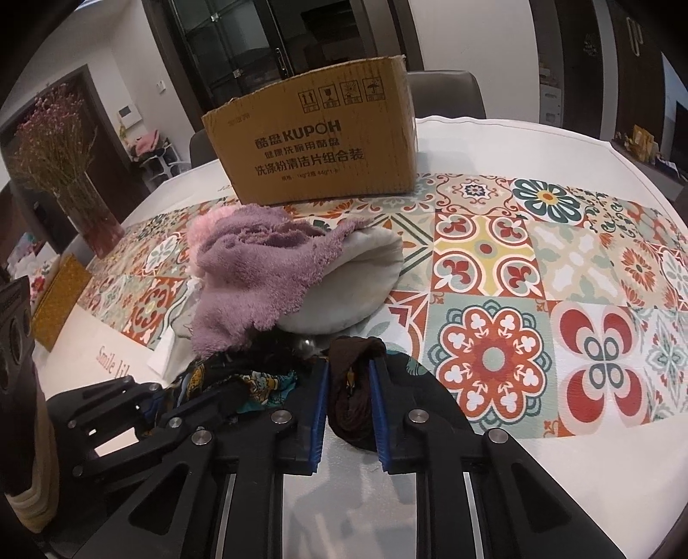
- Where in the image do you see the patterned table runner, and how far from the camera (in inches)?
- (495, 267), 7.3 in
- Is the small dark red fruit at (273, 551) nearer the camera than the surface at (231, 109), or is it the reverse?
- No small dark red fruit visible
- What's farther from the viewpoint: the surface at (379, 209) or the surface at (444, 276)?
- The surface at (379, 209)
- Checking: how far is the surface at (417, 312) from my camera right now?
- Approximately 7.0 in
